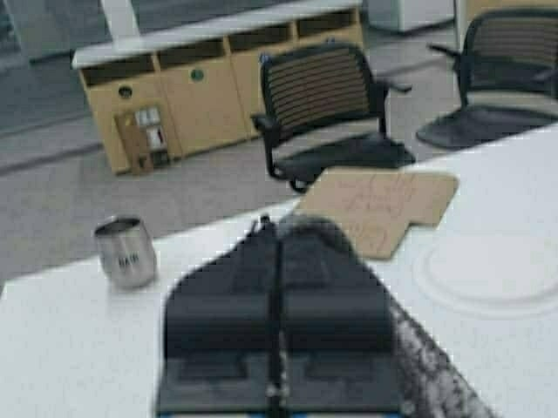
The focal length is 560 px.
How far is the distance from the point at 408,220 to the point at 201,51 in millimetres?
3239

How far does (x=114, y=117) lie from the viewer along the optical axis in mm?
3646

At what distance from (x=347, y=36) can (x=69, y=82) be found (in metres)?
3.145

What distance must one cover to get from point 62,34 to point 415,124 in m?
3.645

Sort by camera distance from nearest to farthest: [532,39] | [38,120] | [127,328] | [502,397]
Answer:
[502,397] < [127,328] < [532,39] < [38,120]

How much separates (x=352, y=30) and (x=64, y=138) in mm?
2799

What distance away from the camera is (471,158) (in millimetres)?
1058

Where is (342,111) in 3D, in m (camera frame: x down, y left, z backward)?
(-0.292, -0.147, -1.928)

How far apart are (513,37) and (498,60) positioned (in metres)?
0.102

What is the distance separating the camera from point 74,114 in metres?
5.707

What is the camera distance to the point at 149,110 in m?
3.647

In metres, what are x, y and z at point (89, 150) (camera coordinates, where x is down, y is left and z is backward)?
(-0.382, 1.727, -4.597)

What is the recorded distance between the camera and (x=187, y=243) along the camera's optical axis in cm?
93.5

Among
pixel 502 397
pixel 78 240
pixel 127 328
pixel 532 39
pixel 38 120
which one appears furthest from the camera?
pixel 38 120

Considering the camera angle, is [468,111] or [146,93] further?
[146,93]

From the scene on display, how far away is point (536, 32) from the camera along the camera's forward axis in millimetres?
1861

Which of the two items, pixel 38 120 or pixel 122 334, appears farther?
pixel 38 120

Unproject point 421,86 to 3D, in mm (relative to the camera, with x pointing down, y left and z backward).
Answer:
(-849, -941, -4302)

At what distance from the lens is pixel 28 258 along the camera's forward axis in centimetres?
302.8

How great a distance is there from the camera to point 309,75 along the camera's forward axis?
189.1cm

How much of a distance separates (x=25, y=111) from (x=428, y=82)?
3872mm

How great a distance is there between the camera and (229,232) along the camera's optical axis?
94.9cm

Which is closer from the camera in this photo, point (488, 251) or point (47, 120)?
point (488, 251)
